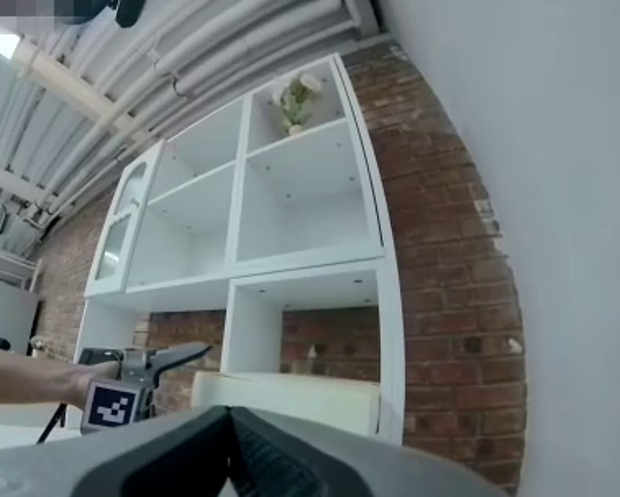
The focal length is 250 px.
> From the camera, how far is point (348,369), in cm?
65.2 cm
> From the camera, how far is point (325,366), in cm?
67.2 cm
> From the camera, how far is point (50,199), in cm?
195.0 cm
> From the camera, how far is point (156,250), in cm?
79.2 cm
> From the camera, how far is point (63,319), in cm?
137.9 cm
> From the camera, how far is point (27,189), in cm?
206.4 cm
